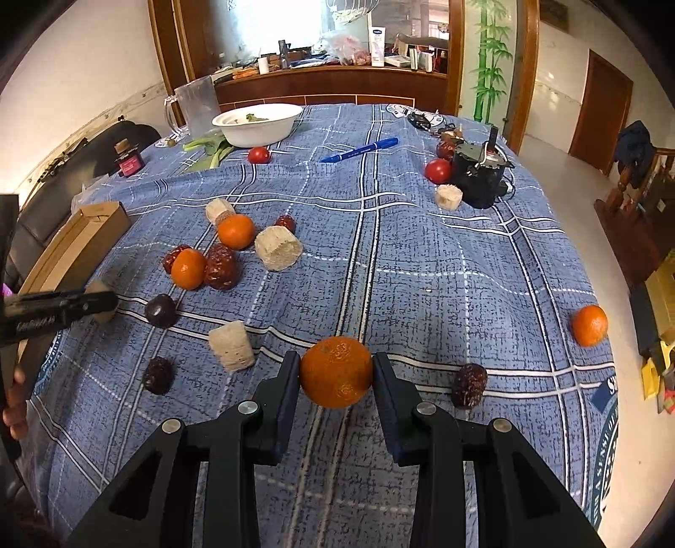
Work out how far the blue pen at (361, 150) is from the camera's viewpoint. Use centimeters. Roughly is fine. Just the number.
31
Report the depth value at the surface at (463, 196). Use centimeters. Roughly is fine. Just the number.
23
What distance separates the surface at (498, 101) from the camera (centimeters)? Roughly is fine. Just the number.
62
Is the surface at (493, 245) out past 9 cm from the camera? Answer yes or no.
yes
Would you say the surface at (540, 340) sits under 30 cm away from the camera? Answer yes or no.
yes
